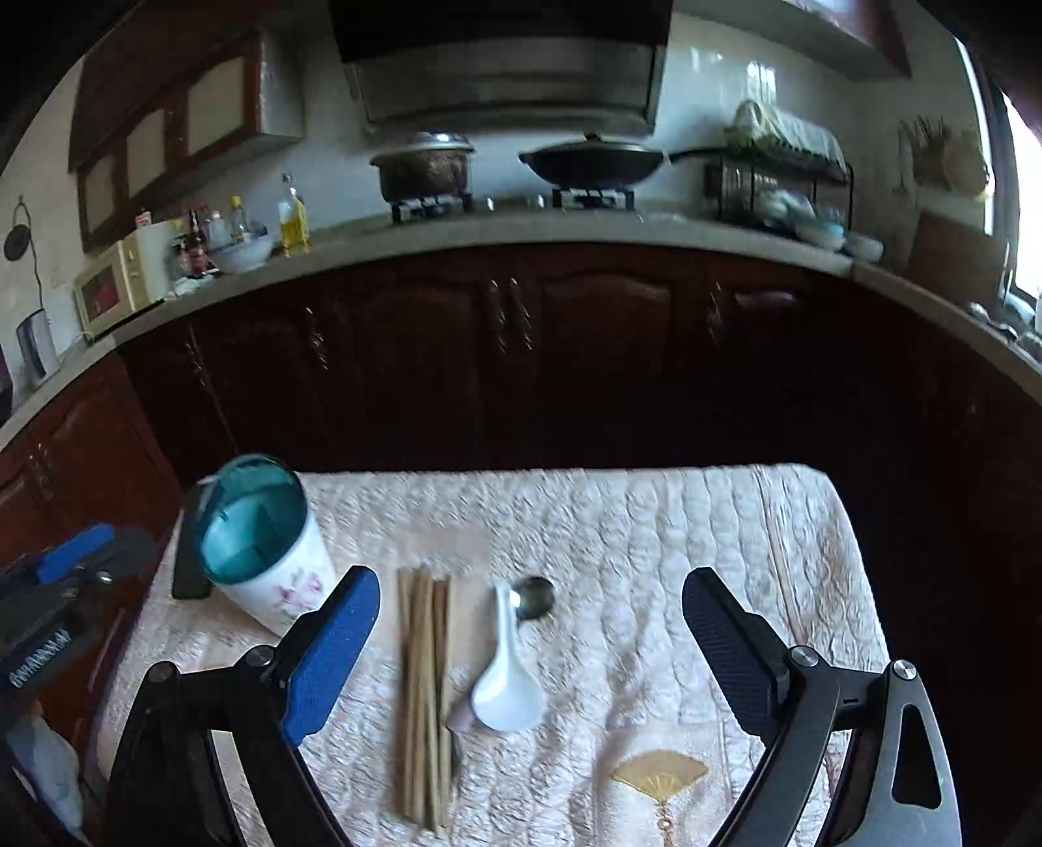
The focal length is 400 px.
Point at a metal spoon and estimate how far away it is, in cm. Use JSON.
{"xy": [535, 597], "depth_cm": 34.6}
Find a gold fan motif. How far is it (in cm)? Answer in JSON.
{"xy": [658, 771], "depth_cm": 21.6}
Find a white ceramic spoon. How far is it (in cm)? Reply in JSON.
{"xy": [505, 678], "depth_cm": 29.4}
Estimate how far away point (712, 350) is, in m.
0.784
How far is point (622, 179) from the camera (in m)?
0.739
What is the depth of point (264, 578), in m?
0.253
